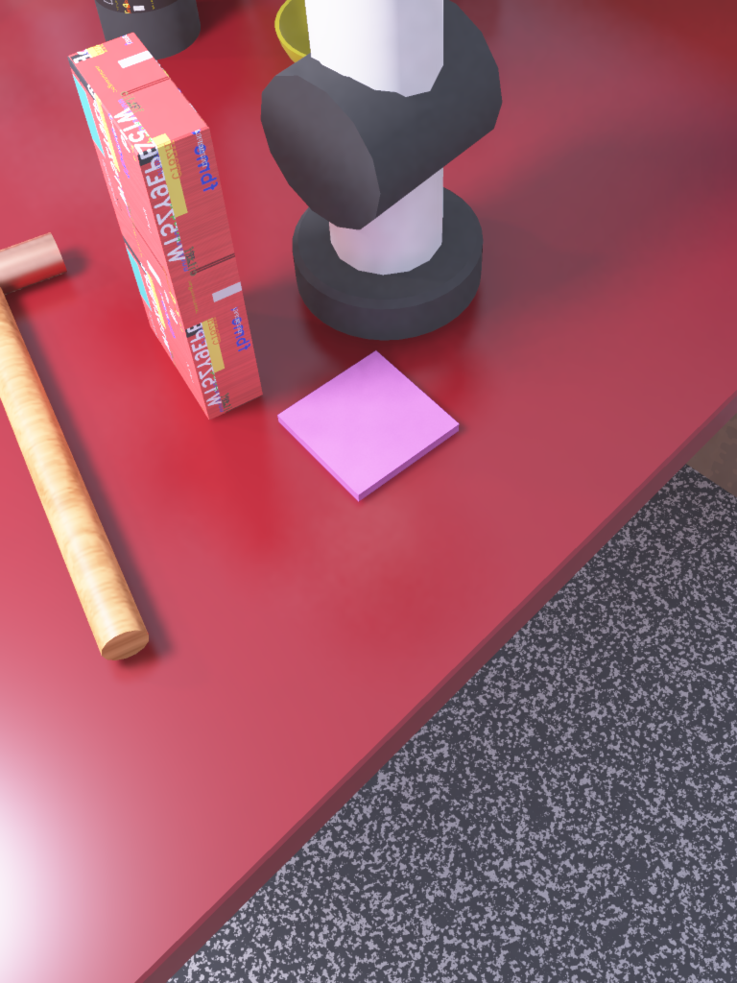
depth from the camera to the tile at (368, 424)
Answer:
62.8cm.
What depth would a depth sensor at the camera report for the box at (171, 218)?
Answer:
52.0cm.
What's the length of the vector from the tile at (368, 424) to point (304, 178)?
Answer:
14.2cm.
